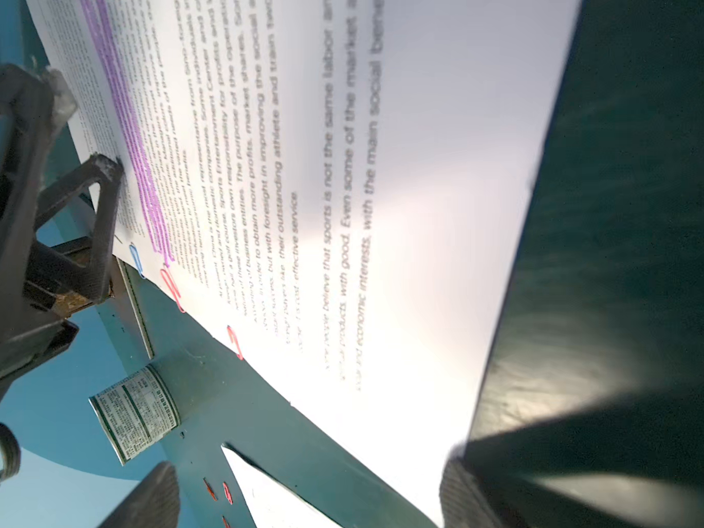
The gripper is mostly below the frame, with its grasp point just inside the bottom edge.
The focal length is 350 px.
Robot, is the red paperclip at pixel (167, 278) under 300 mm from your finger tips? Yes.
